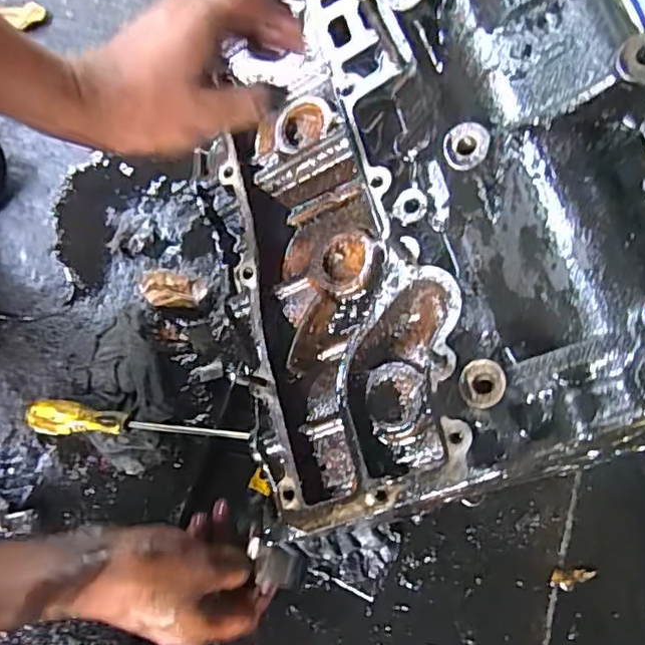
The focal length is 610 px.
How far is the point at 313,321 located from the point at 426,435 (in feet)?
0.351

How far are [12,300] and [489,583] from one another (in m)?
0.575

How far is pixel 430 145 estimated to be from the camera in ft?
1.299

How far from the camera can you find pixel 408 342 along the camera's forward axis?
40.1 cm

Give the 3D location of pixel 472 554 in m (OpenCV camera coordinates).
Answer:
(0.148, 0.227, 0.562)

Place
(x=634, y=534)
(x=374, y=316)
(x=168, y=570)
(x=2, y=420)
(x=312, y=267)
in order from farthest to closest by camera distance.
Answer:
1. (x=2, y=420)
2. (x=634, y=534)
3. (x=312, y=267)
4. (x=374, y=316)
5. (x=168, y=570)

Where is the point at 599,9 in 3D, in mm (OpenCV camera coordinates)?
(135, -150, 306)

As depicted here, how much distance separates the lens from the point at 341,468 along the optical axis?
39.0 cm

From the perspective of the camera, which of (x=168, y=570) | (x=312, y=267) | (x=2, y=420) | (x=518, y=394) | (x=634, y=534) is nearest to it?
(x=518, y=394)

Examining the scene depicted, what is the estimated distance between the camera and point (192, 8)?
1.144 ft

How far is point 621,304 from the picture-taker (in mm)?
263

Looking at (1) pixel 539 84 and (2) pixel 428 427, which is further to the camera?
(2) pixel 428 427

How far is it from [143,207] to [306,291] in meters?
0.361

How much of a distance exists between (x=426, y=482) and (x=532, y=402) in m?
0.085

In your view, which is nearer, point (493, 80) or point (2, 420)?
point (493, 80)

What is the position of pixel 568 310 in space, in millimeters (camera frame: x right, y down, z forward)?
(113, -5, 274)

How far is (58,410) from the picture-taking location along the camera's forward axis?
60.1 centimetres

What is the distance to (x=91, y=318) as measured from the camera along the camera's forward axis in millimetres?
668

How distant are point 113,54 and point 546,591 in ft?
1.804

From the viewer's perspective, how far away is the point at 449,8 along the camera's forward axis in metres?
0.348

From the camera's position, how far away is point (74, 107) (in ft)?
1.092

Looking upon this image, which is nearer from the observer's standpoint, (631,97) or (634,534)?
(631,97)

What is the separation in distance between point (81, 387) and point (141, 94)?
0.376 metres
